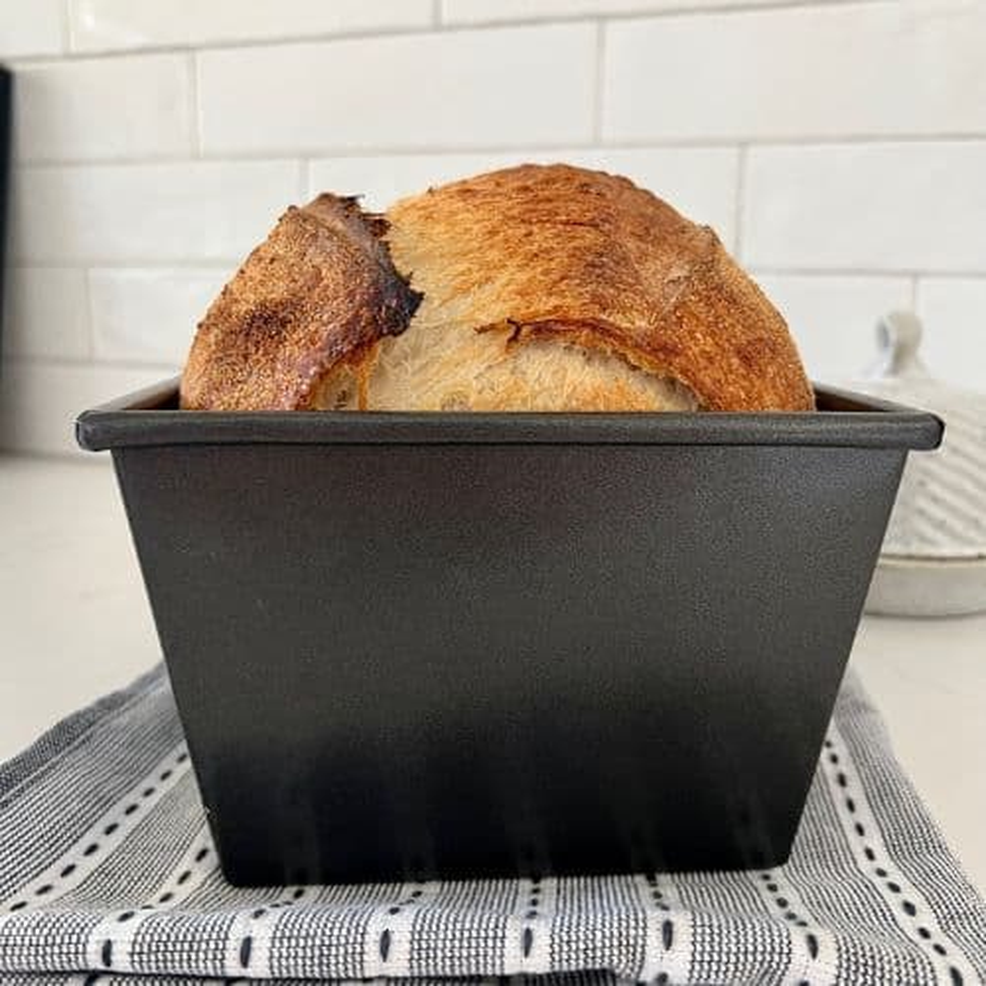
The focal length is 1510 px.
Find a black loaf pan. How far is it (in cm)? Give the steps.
Position in the image: (505, 624)
Opposite edges: (162, 635), (854, 618)
Apparent span = sqrt((854 - 162)^2 + (635 - 618)^2) = 692 px
Actual span ≈ 11.2 cm
Depth = focal length * actual span / apparent span = 1510 * 11.2 / 692 = 24.4 cm
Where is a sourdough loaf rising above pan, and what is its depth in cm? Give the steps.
Position in the image: (501, 308)
Opposite edges: (206, 320), (774, 308)
Apparent span = sqrt((774 - 206)^2 + (320 - 308)^2) = 568 px
Actual span ≈ 9.6 cm
Depth = focal length * actual span / apparent span = 1510 * 9.6 / 568 = 25.5 cm
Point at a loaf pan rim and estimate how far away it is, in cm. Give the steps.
Position in the image: (507, 430)
Opposite edges: (75, 424), (939, 424)
Apparent span = 939 - 75 = 864 px
Actual span ≈ 13.2 cm
Depth = focal length * actual span / apparent span = 1510 * 13.2 / 864 = 23.1 cm
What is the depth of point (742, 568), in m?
0.243
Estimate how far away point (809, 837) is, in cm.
27.3
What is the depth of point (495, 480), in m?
0.236
